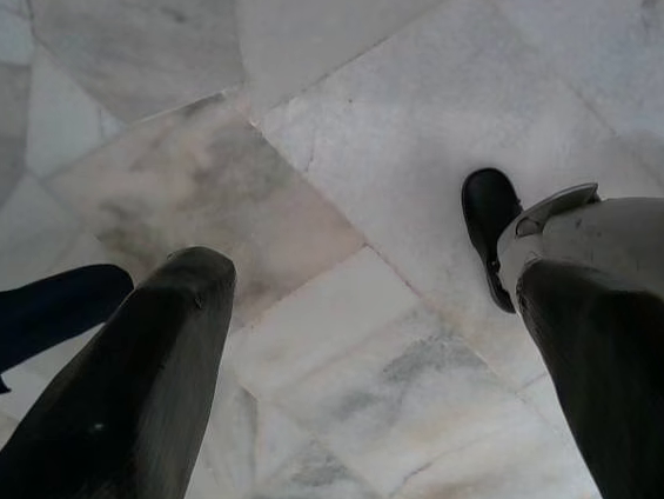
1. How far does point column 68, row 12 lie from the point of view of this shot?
Point column 68, row 12 sits about 675 millimetres away.
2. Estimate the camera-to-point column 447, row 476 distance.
Around 706 millimetres.
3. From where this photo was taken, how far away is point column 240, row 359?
Looks like 729 millimetres.
